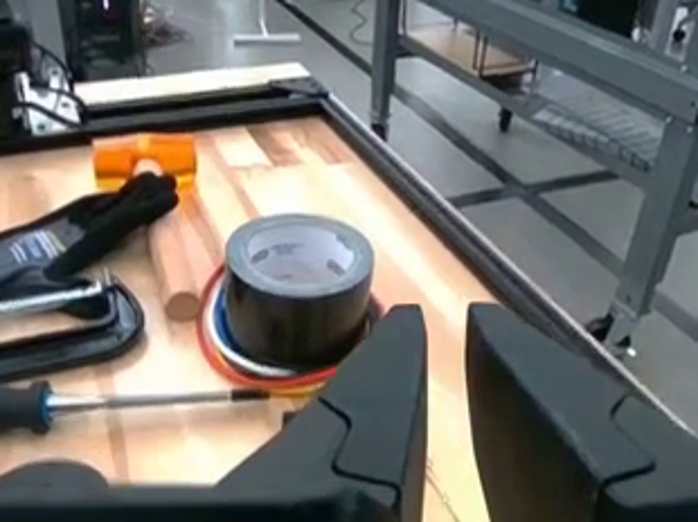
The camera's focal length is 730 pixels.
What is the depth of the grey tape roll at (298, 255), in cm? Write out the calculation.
Physical size ~ 11.9 cm
Edge pixels: (299, 214), (299, 370)
Size in pixels = 370 - 214 = 156 px
Distance = focal length * physical size / size in pixels = 730 * 11.9 / 156 = 55.7 cm
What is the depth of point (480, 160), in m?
2.632
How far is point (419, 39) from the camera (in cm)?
234.2
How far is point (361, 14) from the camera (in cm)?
406.7
